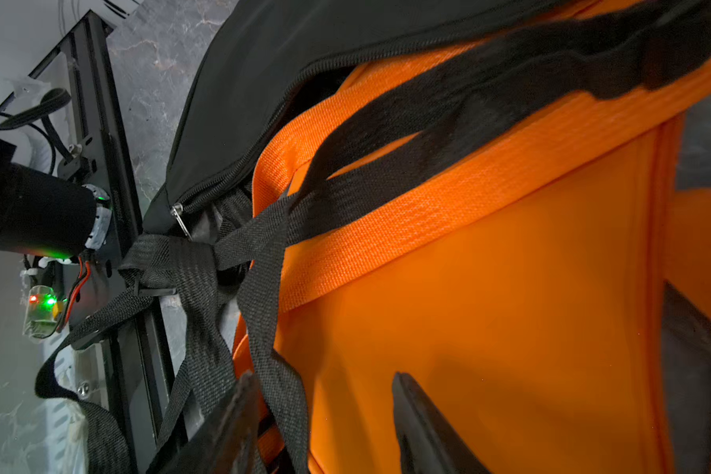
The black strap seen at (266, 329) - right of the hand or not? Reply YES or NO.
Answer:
NO
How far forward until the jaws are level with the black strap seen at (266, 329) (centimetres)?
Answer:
2.8
